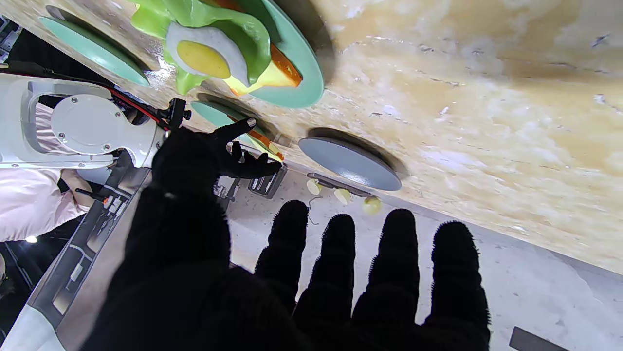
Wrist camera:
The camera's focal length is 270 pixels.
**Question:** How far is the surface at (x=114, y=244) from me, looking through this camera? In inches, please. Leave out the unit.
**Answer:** 34.2

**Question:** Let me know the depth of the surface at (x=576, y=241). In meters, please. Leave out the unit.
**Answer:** 0.358

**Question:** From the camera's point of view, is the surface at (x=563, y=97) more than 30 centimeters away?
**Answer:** no

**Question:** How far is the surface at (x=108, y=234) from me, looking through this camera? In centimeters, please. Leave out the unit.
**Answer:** 89.0

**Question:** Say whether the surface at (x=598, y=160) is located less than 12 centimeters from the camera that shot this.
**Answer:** no

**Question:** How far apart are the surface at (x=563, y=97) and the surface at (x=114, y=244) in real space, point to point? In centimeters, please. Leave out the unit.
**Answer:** 109.6

